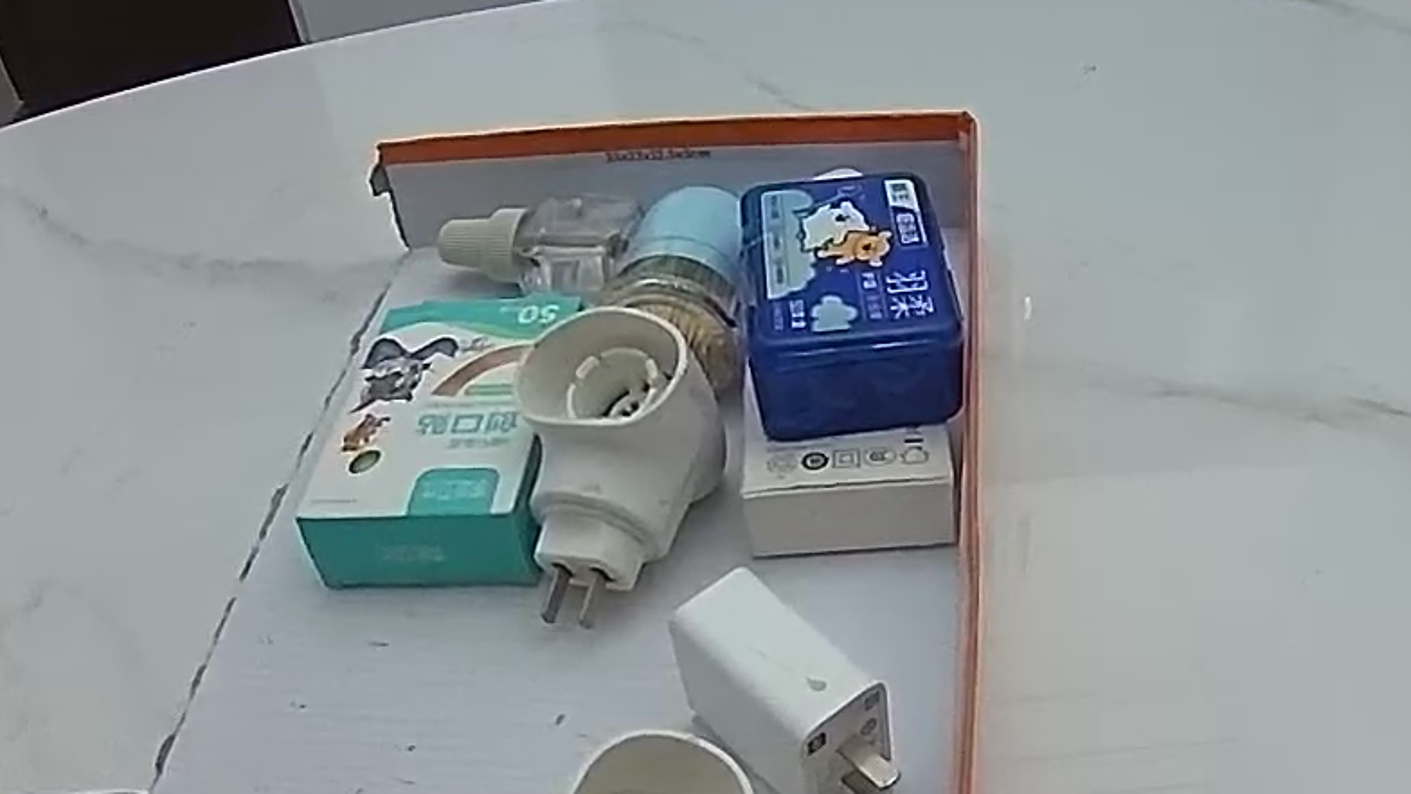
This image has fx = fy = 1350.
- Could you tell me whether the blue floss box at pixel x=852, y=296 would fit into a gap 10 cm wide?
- Yes
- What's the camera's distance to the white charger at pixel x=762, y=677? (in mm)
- 305 mm
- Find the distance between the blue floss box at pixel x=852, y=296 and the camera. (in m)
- 0.368 m
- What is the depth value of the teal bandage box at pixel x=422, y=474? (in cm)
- 37.3 cm
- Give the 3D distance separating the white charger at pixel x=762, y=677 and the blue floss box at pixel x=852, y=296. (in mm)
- 120 mm
